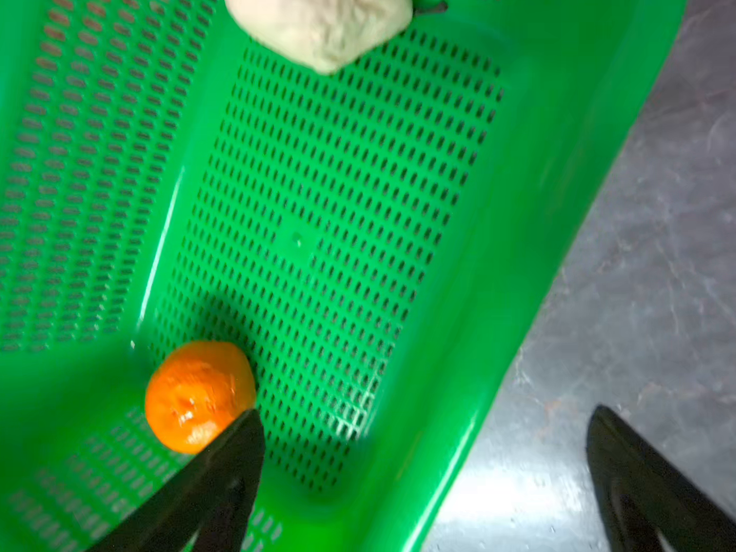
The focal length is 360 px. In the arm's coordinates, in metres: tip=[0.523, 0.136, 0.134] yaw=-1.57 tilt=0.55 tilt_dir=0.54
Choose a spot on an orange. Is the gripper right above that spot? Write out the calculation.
Orange: at (200, 391)
Where the gripper would land: (476, 321)
Error right in the picture ≈ -0.151 m
Error up in the picture ≈ -0.038 m
Picture right, in the arm's axes = (cos(yaw), sin(yaw)) = (cos(-1.57), sin(-1.57)) = (0.001, -1.000)
Picture up, in the arm's axes = (-sin(yaw), cos(yaw)) = (1.000, 0.001)
Move = error right × picture right + error up × picture up = -0.151 × (0.001, -1.000) + (-0.038) × (1.000, 0.001) = (-0.038, 0.151) m
New position = tip + move = (0.523, 0.136) + (-0.038, 0.151) = (0.485, 0.287) m
Distance to move = √((-0.038)² + 0.151²) = 0.156 m
Lined up (within 0.02 m)? 0.156 ≥ 0.02, so no
